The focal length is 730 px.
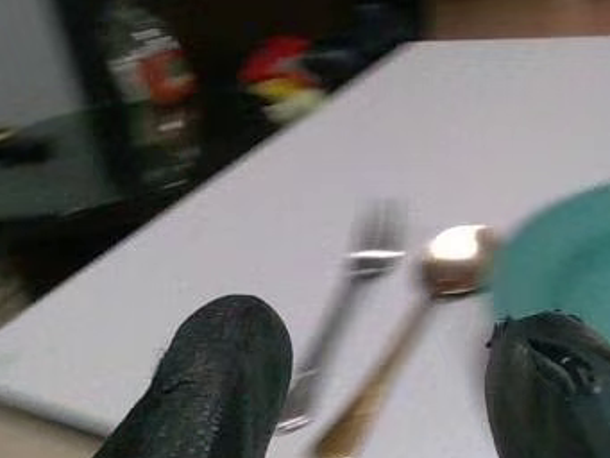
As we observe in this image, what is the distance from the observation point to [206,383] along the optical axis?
0.245ft

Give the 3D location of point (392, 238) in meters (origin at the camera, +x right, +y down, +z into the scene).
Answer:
(0.054, 0.007, 0.450)

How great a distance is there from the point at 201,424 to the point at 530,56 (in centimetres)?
79.7

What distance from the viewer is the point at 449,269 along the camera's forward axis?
37.2cm

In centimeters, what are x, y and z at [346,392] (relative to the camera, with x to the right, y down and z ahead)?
(1.9, 7.5, 32.9)

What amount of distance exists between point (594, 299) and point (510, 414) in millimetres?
277

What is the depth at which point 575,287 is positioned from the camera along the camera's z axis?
34.3 centimetres

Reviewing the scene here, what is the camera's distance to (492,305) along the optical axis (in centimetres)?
32.1

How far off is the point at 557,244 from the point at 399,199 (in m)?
0.16

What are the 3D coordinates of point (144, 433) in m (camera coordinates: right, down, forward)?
(-0.015, 0.019, 0.068)

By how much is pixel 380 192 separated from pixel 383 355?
0.20 metres

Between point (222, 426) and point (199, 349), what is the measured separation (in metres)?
0.02

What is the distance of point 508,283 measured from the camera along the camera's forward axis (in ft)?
1.09

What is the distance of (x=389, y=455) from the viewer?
11.48 inches

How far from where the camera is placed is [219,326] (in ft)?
0.29

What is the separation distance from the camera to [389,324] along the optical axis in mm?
367

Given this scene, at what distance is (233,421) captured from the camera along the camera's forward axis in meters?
0.07
